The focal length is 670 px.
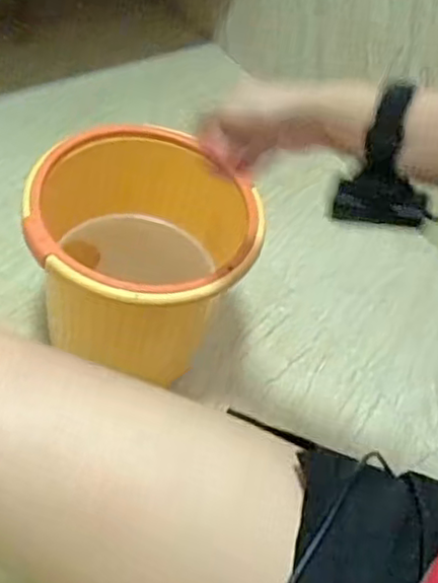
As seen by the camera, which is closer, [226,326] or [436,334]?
[226,326]

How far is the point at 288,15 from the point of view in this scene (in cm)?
123.8

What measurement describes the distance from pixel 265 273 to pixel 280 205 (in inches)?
5.44

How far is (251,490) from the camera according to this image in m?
0.397

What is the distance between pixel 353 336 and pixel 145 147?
0.448 metres

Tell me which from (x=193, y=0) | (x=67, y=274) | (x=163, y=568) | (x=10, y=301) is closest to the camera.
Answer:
(x=163, y=568)

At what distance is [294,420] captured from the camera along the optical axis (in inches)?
36.55

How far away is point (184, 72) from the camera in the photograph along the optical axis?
1.319m

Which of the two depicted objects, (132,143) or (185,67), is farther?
(185,67)

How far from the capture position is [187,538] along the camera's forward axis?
391 millimetres

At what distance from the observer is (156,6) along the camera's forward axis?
1.187 meters

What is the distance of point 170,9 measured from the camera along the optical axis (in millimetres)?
1212

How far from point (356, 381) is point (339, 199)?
55.3 centimetres

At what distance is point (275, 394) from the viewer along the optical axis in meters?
0.942

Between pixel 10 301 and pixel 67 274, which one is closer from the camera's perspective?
pixel 67 274

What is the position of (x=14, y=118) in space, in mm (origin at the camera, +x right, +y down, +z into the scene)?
(-381, -324, 1190)

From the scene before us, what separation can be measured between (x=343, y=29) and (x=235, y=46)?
0.670 feet

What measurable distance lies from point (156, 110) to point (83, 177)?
555 millimetres

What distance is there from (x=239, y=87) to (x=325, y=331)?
58.4 cm

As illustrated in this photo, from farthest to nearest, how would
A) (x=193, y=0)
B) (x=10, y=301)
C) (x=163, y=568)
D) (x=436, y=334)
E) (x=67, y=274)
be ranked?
(x=193, y=0)
(x=436, y=334)
(x=10, y=301)
(x=67, y=274)
(x=163, y=568)

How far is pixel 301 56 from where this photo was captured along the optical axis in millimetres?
1293

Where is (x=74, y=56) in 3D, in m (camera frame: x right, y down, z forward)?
(-0.280, -0.458, 1.244)

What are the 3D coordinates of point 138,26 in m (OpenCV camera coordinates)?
(-0.153, -0.504, 1.225)
